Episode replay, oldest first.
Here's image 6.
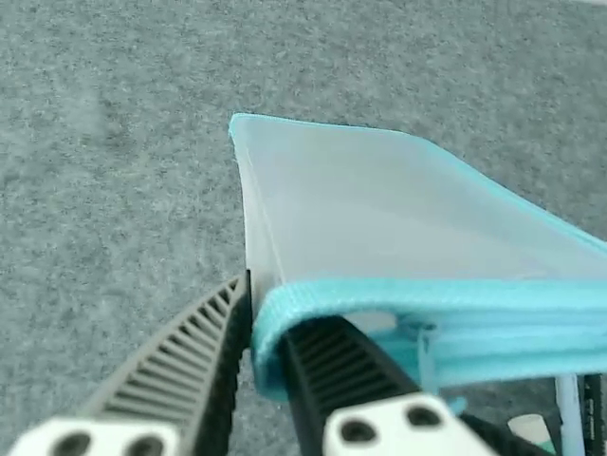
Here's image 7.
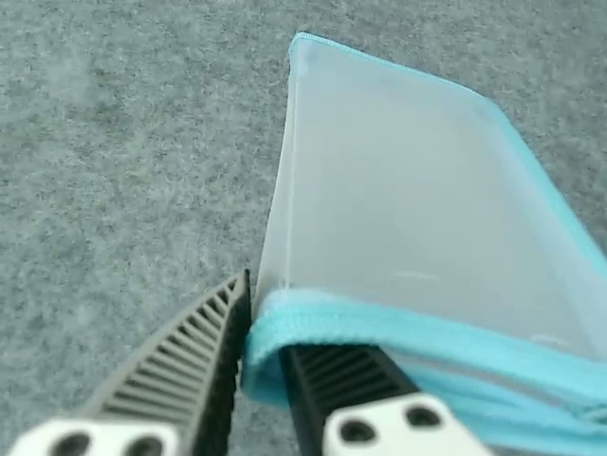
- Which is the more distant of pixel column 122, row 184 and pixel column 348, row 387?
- pixel column 122, row 184
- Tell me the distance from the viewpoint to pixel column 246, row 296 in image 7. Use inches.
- approx. 4.6 inches
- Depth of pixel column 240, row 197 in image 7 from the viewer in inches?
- approx. 8.2 inches
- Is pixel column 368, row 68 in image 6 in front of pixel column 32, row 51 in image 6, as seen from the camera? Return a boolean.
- false
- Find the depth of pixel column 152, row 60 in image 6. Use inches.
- approx. 10.9 inches
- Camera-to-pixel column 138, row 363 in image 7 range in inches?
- approx. 3.4 inches
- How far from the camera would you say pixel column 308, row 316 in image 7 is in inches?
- approx. 3.8 inches
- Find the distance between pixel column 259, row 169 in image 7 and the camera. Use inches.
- approx. 8.3 inches
